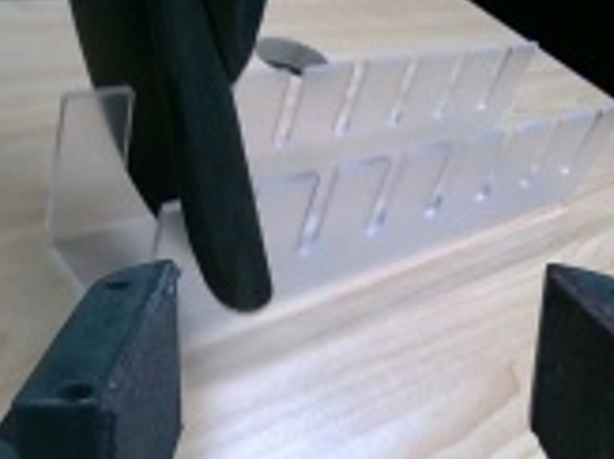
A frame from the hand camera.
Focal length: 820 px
Question: Give the depth of the point at (291, 317) relative to the camera. [cm] Format: JSON
Answer: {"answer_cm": 33.1}

Question: What's the length of the vector from the point at (442, 35) to the point at (344, 396) in cm? Format: JSON
Answer: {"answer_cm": 40.2}

Question: How far does the camera sit from the point at (344, 396) in cm? Format: JSON
Answer: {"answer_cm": 30.6}

Question: Work out whether the point at (442, 35) or the point at (1, 306) is the more distant one. Format: JSON
Answer: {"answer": "point at (442, 35)"}

Question: Is the point at (69, 110) more than 15 centimetres from where the picture was taken? Format: JSON
Answer: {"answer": true}

Question: Depth of the point at (265, 336) from the viewer in cm? Format: JSON
Answer: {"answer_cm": 31.8}

